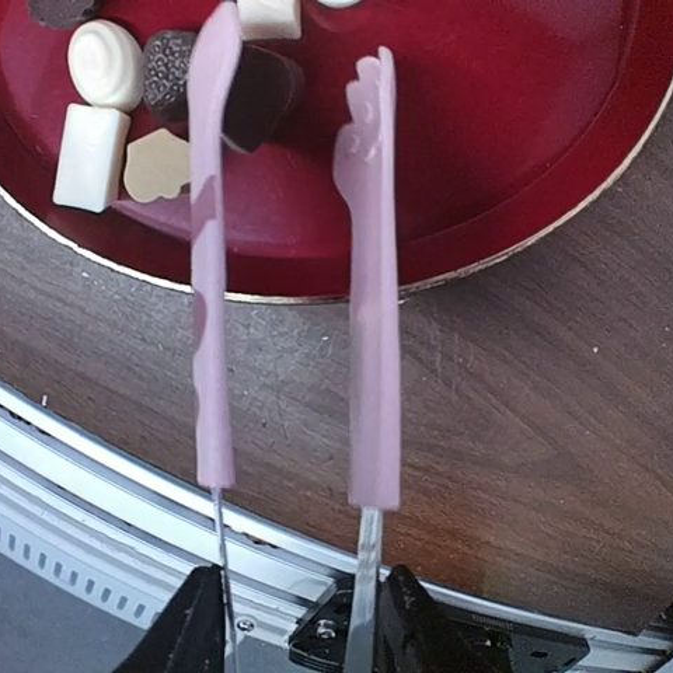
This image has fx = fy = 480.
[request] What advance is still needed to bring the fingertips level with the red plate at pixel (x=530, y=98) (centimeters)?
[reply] Around 10.2 cm forward.
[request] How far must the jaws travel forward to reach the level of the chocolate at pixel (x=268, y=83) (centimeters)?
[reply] That'd be 8.8 cm.
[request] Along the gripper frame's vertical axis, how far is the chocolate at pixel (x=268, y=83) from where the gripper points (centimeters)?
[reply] The up/down move of the end effector in its own frame that lines it up with the chocolate at pixel (x=268, y=83) is 10.4 cm up.
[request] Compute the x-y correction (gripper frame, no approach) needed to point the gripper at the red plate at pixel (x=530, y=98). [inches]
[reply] The gripper should go 3.3 in to the right and 4.2 in up.
